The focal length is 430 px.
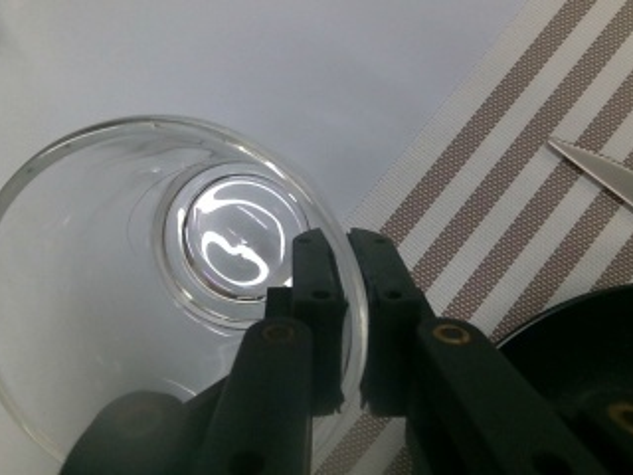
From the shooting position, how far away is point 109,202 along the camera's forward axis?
17.0 cm

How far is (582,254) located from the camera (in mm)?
202

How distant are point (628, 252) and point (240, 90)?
198 mm

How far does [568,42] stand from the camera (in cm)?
21.5

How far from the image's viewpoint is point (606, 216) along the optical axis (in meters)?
0.20

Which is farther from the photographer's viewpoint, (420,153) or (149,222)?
(420,153)

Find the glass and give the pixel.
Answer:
[127, 297]

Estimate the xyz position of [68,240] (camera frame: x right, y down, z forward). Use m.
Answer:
(-0.099, 0.001, 0.167)

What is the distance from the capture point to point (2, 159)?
208 millimetres

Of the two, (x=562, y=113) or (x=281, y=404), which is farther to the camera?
(x=562, y=113)

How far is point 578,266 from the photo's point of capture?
20.1cm

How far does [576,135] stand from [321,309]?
0.19m

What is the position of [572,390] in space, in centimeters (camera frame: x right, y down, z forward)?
(10.8, 6.5, 18.5)

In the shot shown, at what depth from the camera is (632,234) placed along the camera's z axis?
20.3 cm

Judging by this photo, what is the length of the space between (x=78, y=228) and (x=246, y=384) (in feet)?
0.46

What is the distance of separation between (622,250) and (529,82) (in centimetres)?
9.0

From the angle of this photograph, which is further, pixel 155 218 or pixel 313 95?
pixel 313 95

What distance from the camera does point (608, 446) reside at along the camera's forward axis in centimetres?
5.5
